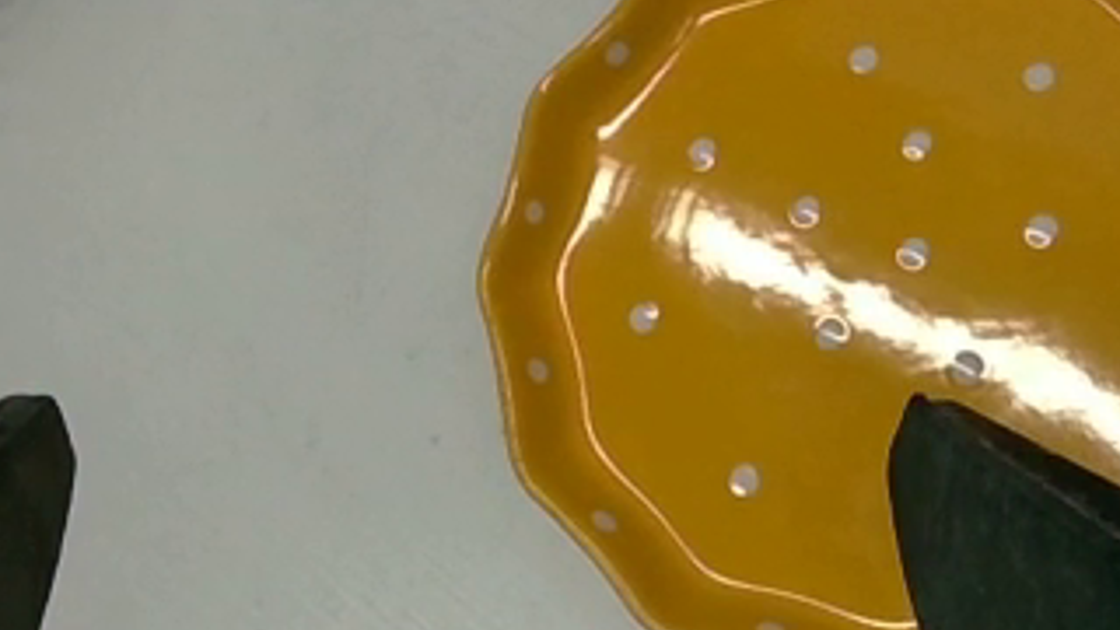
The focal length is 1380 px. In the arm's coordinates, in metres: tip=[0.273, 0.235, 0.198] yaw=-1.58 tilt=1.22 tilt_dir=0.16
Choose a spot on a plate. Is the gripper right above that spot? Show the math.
Plate: at (908, 134)
Spot straight below the gripper: (843, 567)
Offset right in the picture: about 0.025 m
Offset up in the picture: about 0.100 m
Picture right, in the arm's axes = (cos(yaw), sin(yaw)) = (cos(-1.58), sin(-1.58)) = (-0.009, -1.000)
Picture up, in the arm's axes = (-sin(yaw), cos(yaw)) = (1.000, -0.009)
Move = offset right * picture right + offset up * picture up = 0.025 * (-0.009, -1.000) + 0.100 * (1.000, -0.009) = (0.100, -0.026) m
Goal = tip + move = (0.273, 0.235) + (0.100, -0.026) = (0.373, 0.209) m
Length of the move = sqrt(0.100^2 + (-0.026)^2) = 0.103 m
Lined up (within 0.02 m)? 0.103 >= 0.02, so no
